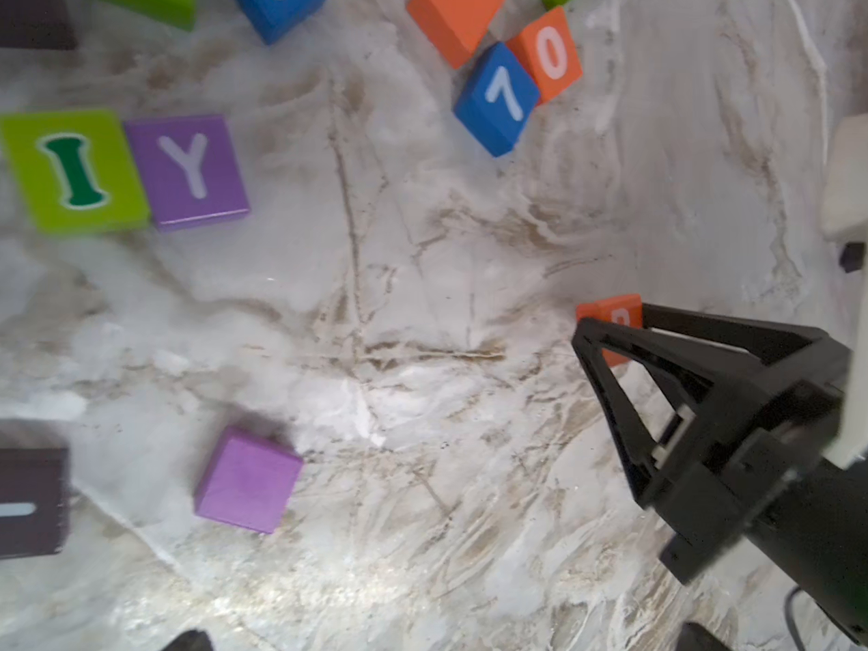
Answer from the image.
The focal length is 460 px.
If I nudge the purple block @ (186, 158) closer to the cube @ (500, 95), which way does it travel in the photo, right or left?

right

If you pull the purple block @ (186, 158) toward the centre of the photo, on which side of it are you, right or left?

right

